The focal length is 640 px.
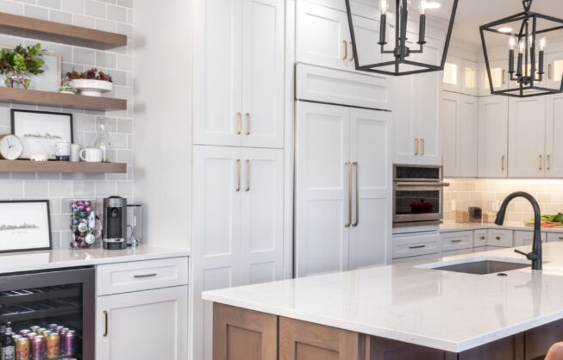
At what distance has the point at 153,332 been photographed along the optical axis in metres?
3.68

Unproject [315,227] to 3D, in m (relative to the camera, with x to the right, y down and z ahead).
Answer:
(0.24, 0.34, 4.48)

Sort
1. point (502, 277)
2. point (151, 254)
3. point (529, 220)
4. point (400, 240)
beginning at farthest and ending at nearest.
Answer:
point (529, 220) → point (400, 240) → point (151, 254) → point (502, 277)

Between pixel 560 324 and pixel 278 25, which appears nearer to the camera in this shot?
pixel 560 324

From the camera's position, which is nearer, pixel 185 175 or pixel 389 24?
pixel 185 175

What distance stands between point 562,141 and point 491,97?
893 mm

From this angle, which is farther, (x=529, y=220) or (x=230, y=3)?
(x=529, y=220)

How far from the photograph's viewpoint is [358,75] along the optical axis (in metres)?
4.81

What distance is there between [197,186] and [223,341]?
1.53m

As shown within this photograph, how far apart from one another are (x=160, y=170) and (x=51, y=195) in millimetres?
669

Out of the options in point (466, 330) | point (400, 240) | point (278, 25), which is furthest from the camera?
point (400, 240)

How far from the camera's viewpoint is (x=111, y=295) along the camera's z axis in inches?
137

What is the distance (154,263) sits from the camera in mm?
3663

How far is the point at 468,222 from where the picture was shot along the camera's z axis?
6.81m

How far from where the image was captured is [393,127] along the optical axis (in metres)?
5.20

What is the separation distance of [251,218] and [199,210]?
1.37 ft

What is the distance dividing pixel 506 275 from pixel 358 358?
1354 mm

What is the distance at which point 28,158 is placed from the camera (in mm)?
3735

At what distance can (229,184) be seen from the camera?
157 inches

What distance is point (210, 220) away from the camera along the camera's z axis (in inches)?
154

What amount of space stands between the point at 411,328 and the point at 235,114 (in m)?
2.40

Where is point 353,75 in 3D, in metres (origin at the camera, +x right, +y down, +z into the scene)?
(0.54, -0.78, 4.76)

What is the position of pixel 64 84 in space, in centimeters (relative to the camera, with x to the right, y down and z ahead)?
(-129, -57, 382)
